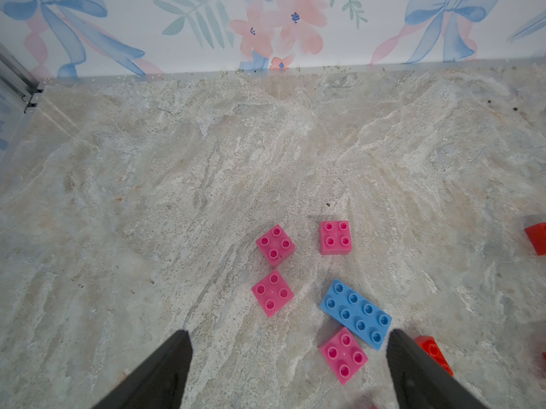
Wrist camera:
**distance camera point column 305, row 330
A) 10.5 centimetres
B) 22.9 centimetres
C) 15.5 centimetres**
B)

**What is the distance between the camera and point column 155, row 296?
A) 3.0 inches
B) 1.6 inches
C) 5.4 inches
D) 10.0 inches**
D)

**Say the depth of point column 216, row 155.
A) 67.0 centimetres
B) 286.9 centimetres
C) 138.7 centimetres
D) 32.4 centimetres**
D)

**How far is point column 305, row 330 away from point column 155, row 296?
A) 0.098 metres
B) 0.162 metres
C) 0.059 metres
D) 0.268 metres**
B)

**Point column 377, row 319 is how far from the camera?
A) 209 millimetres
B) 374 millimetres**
A)

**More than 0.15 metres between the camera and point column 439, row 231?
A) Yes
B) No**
A)

